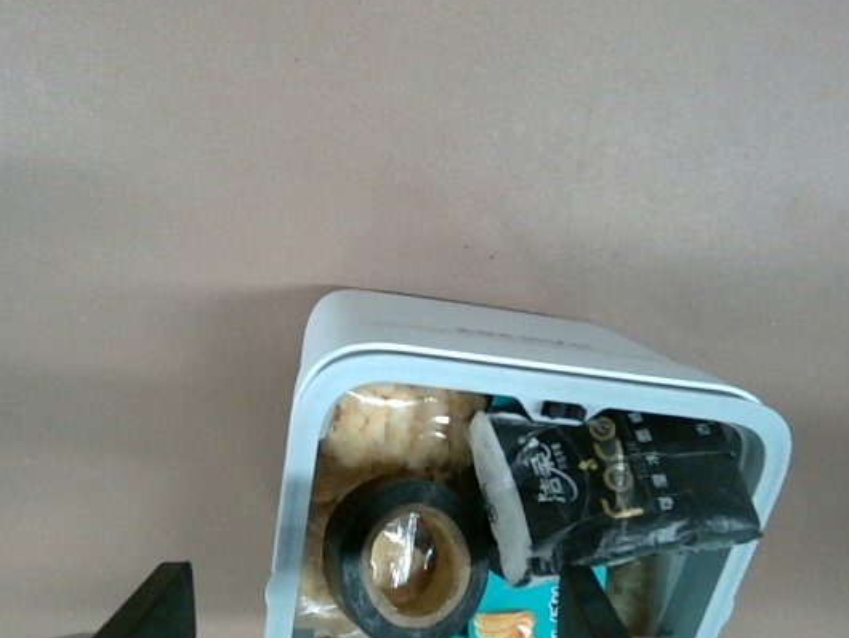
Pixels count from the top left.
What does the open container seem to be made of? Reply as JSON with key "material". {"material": "plastic"}
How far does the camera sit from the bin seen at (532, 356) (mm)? around 169 millimetres
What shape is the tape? A ring
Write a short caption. A white bin holding a roll of black tape, a tissue packet and other packaged items sits on a plain brownish surface.
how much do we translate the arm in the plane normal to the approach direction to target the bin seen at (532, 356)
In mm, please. 42 millimetres to the right and 65 millimetres up
